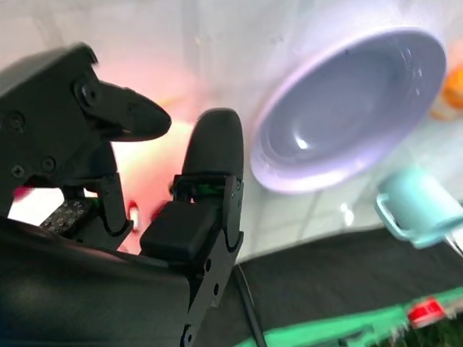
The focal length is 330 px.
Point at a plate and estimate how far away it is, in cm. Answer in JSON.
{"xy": [346, 109], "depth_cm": 33.2}
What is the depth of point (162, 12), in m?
0.21
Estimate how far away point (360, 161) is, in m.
0.38
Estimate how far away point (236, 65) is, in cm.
25.8
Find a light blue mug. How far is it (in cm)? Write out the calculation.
Location: (421, 212)
Edges: (387, 178), (445, 239)
Size in pixels = sqrt((445 - 387)^2 + (239 - 178)^2) = 84 px
Physical size ≈ 11.2 cm
Distance = focal length * physical size / size in pixels = 330 * 11.2 / 84 = 44.0 cm
